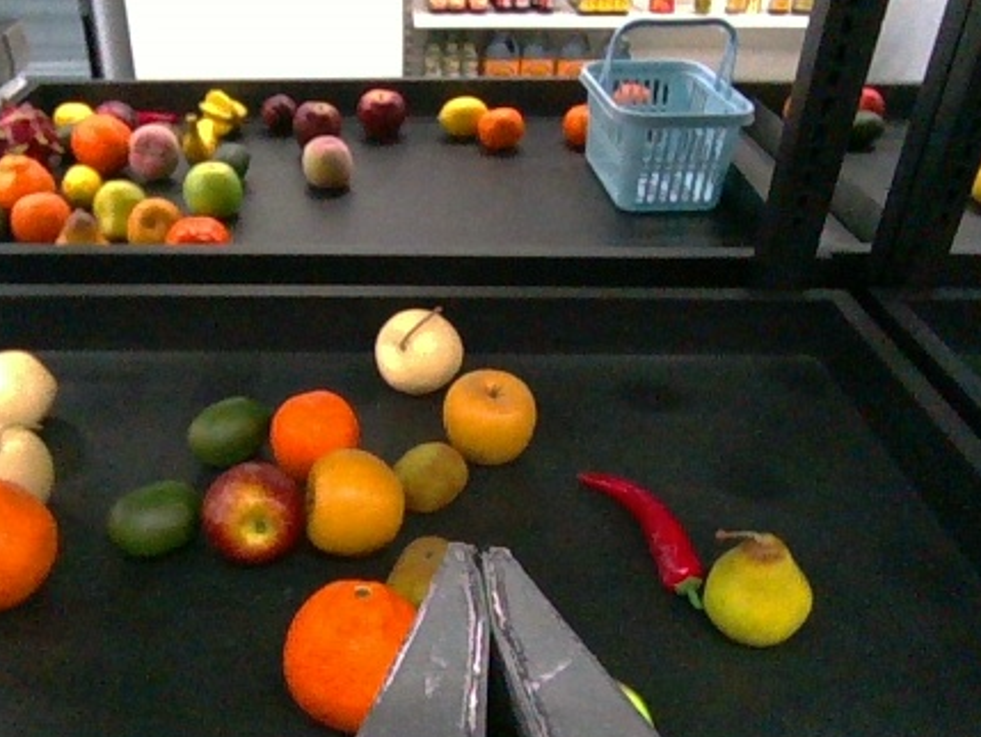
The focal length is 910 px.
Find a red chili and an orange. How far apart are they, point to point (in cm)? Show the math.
Red chili: pixel (659, 529), depth ~ 75.2 cm
Orange: pixel (353, 651), depth ~ 58.0 cm
Difference across the image ~ 25.0 cm
Depth difference = 75.2 - 58.0 = 17.2 cm
Distance = sqrt(difference across the image**2 + depth difference**2) = sqrt(25.0**2 + 17.2**2) = 30.3 cm
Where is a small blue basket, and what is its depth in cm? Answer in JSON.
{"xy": [664, 131], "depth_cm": 132.5}
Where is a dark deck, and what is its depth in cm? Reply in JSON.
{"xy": [945, 733], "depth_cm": 61.5}
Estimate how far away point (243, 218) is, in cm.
136.6
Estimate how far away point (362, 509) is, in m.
0.727
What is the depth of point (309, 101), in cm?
177.4
